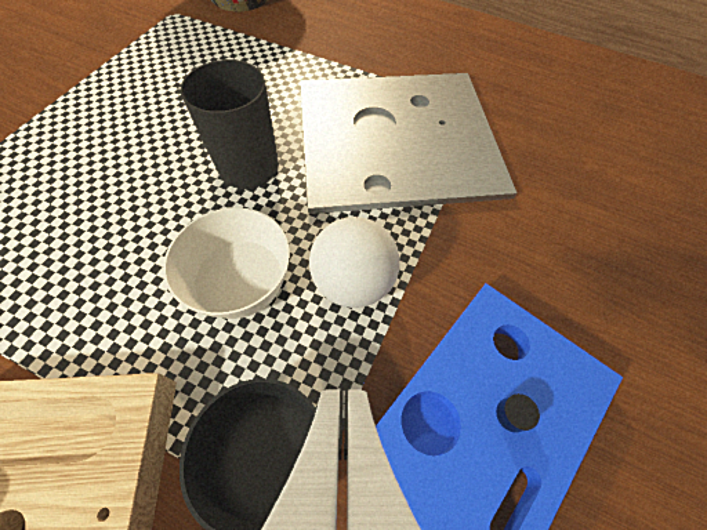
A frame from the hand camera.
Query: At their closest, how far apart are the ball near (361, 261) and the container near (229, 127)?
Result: around 0.098m
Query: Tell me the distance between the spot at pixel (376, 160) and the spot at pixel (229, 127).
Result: around 0.138m
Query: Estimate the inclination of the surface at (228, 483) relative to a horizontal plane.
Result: around 0 deg
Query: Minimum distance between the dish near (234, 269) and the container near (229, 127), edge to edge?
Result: around 0.048m
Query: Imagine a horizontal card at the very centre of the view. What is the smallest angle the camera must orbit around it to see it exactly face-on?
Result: around 29 deg
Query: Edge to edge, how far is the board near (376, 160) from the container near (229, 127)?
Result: around 0.026m
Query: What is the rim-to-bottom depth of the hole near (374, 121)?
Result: around 0.005m
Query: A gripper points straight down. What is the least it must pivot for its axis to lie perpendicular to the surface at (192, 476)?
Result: around 88 deg
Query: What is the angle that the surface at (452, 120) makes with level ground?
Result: around 0 deg
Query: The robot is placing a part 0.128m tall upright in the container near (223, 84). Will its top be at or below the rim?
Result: no
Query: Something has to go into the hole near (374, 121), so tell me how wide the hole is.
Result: around 0.045m
